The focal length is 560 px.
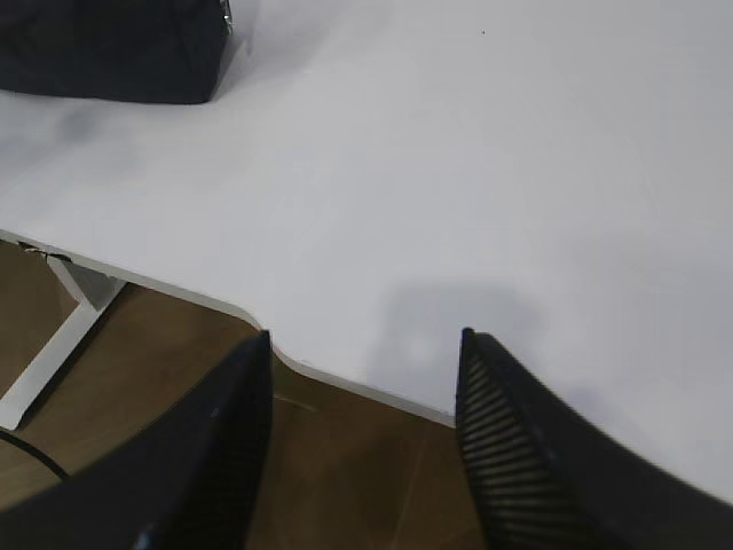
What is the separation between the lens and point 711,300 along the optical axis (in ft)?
1.310

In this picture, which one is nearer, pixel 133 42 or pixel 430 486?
pixel 133 42

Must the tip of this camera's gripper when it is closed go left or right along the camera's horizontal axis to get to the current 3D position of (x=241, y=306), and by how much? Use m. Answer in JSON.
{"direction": "left", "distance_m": 0.089}

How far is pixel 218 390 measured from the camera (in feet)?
0.306

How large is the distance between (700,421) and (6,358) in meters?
1.288

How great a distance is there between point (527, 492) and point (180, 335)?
1.256 metres

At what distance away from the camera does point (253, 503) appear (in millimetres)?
107

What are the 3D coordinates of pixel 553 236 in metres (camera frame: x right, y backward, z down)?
(0.143, -0.436, -0.013)

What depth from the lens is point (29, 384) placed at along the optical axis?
1.128 m

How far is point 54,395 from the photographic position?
1.160 metres

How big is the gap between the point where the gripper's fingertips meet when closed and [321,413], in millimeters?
1118

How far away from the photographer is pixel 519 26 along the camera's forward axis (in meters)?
0.617

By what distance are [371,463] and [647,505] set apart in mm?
1134

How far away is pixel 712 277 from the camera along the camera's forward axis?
1.349ft

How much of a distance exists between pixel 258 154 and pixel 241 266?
123 millimetres

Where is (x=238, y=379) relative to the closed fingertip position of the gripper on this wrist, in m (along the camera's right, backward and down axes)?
(-0.021, 0.025, -0.004)

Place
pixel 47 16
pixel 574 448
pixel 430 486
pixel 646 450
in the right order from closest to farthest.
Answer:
pixel 574 448
pixel 646 450
pixel 47 16
pixel 430 486

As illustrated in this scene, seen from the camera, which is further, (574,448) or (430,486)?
(430,486)

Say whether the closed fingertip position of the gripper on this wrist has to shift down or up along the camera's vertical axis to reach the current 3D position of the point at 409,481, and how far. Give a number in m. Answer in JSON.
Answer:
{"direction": "down", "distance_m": 0.421}

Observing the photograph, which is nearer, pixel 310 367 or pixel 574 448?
pixel 574 448

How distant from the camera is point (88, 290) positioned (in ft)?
3.691

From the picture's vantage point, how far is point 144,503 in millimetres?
64

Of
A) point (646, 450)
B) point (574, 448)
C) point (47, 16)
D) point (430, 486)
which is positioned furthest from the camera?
point (430, 486)

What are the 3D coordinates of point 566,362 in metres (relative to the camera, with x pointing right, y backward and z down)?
(0.129, -0.370, 0.071)

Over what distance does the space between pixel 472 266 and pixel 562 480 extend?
1.163ft

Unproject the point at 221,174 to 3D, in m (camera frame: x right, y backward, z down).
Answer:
(-0.125, -0.478, -0.067)

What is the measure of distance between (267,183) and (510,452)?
409mm
